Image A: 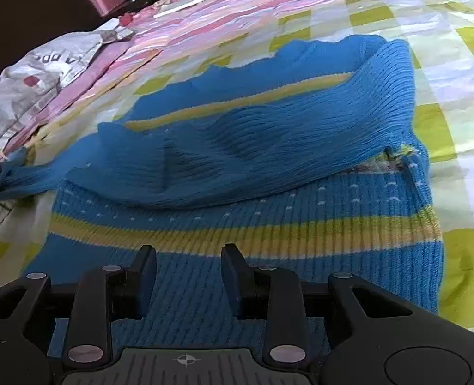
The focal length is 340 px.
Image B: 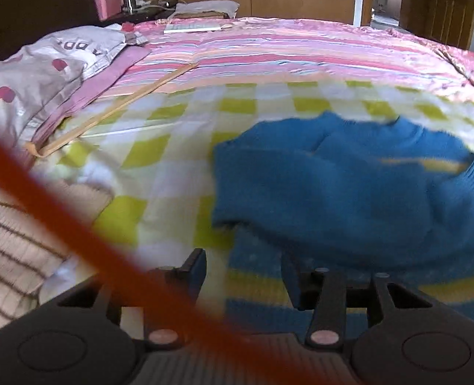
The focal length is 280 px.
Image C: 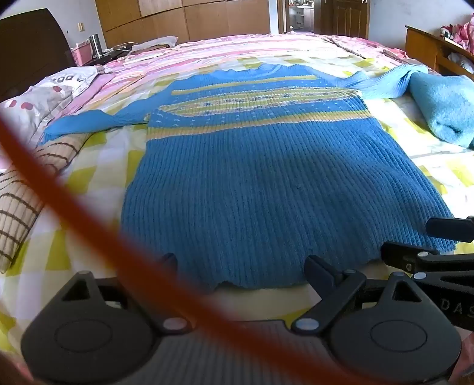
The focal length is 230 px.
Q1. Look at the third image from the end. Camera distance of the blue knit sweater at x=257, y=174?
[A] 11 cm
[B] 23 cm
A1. B

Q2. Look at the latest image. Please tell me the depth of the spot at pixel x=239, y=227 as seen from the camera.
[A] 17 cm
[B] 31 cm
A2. A

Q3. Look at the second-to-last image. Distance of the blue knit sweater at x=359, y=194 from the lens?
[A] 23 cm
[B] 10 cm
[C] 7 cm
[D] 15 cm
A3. A

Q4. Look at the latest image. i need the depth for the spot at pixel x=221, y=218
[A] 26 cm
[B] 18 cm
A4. B

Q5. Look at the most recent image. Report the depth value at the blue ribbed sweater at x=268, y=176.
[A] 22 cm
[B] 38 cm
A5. A

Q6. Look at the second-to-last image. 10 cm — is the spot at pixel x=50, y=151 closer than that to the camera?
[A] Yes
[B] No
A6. B

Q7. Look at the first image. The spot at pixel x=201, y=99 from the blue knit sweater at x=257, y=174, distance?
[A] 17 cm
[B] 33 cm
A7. A

